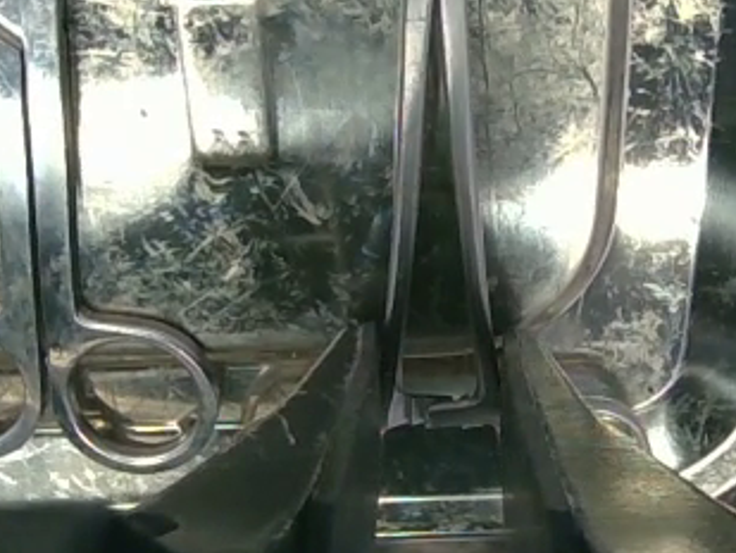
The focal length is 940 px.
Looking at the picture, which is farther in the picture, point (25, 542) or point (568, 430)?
point (568, 430)

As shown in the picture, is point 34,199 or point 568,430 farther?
point 34,199

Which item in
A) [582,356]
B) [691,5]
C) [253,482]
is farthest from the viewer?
[582,356]

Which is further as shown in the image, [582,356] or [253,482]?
[582,356]

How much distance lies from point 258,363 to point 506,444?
0.04 m

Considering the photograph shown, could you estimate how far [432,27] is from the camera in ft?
0.40

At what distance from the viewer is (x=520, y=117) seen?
0.13m

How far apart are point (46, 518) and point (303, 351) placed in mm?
107

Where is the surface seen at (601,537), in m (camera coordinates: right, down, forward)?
(0.018, 0.020, 0.070)

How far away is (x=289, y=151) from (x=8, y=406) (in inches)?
2.37

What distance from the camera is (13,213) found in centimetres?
13.7

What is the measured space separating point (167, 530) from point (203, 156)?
2.74 inches

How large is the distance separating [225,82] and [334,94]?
0.049 feet

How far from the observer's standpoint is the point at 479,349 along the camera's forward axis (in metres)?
0.14

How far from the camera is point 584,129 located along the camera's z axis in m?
0.13

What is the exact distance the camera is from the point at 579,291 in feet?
0.46

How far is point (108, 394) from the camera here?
0.15m

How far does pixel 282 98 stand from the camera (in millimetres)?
129

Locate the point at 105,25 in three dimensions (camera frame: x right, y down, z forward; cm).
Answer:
(-3.5, -3.3, 12.6)

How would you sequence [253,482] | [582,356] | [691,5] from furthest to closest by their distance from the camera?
1. [582,356]
2. [691,5]
3. [253,482]

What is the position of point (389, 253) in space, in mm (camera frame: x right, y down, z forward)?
(3, -3, 138)

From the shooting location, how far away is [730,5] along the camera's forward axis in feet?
0.40
